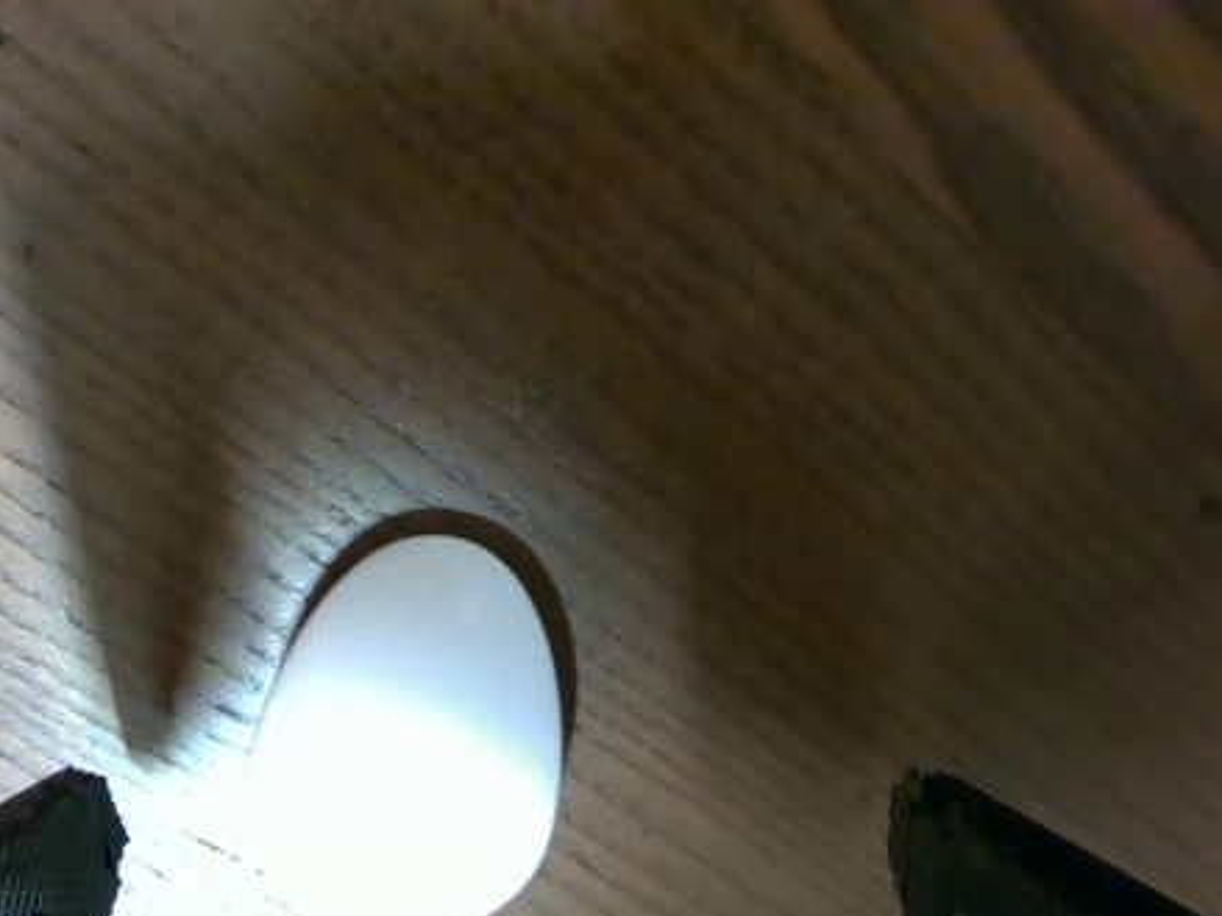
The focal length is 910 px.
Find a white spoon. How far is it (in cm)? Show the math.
Location: (405, 783)
Opposite edges: (251, 769), (560, 769)
Apparent span = 560 - 251 = 309 px
Actual span ~ 3.4 cm
Distance = focal length * actual span / apparent span = 910 * 3.4 / 309 = 10.0 cm
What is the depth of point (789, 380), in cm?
8.7
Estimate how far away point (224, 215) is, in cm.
8.1
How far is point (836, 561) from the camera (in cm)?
9.4
